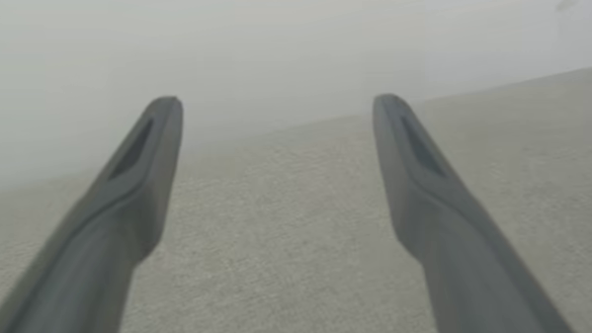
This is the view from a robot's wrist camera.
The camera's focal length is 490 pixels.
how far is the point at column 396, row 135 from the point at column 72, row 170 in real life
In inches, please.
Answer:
21.9 inches
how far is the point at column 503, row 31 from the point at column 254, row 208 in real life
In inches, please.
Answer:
22.0 inches
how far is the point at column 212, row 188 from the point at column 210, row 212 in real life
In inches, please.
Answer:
1.2 inches
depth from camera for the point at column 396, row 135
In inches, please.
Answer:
3.6 inches
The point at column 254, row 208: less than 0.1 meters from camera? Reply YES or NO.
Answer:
NO
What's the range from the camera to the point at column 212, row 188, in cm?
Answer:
36.6 centimeters
